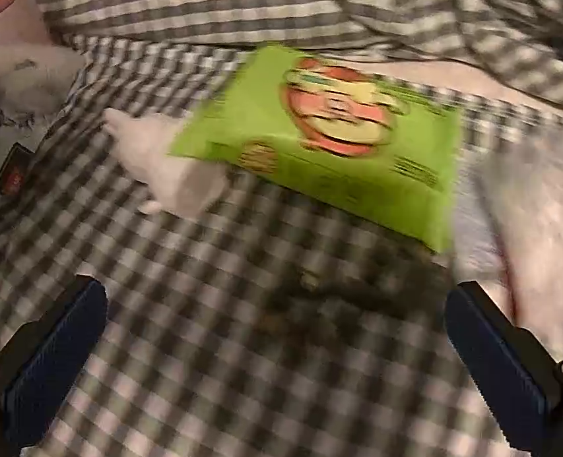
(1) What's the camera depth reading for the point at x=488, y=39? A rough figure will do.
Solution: The point at x=488, y=39 sits about 236 millimetres away.
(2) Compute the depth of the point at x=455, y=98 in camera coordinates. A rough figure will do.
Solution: Approximately 239 millimetres.
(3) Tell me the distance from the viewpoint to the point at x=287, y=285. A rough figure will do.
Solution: Roughly 195 millimetres.
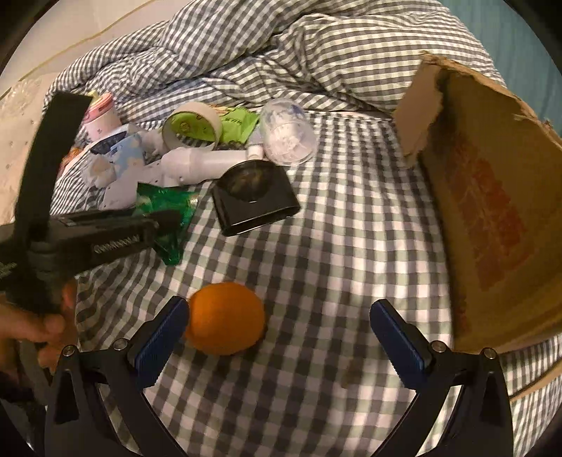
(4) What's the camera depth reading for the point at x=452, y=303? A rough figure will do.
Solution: The point at x=452, y=303 sits about 123 millimetres away.
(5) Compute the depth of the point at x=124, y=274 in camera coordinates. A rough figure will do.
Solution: Approximately 179 millimetres.
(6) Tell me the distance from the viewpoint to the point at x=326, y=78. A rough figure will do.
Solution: Roughly 282 millimetres.
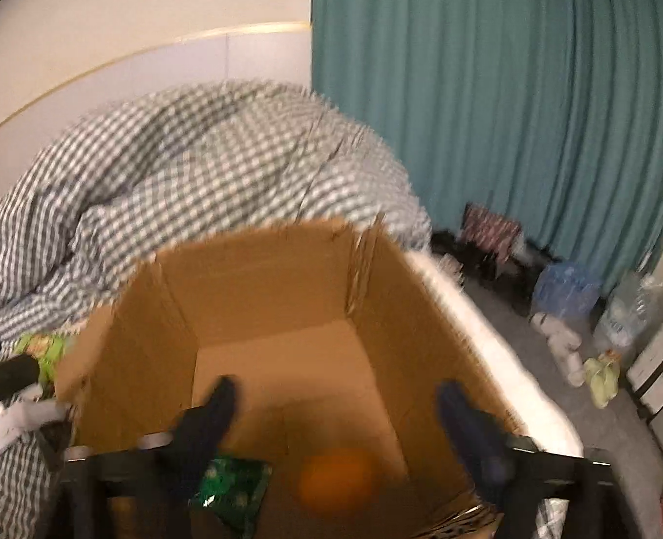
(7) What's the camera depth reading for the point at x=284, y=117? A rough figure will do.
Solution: The point at x=284, y=117 sits about 433 millimetres away.
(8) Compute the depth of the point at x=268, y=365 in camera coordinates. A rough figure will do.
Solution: Approximately 338 millimetres.
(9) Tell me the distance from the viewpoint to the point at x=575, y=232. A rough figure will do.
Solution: Roughly 1531 millimetres.
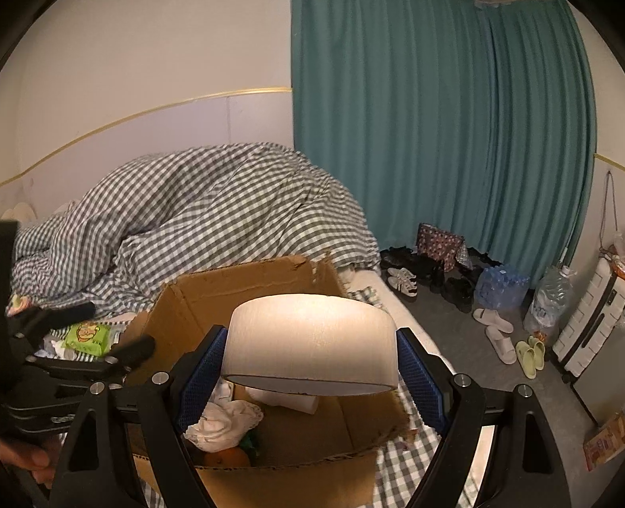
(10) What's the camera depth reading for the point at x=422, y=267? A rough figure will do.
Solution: The point at x=422, y=267 sits about 1568 millimetres away.
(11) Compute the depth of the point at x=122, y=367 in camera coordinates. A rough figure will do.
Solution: Approximately 102 millimetres.
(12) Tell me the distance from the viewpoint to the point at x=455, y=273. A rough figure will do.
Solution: Roughly 1602 millimetres.
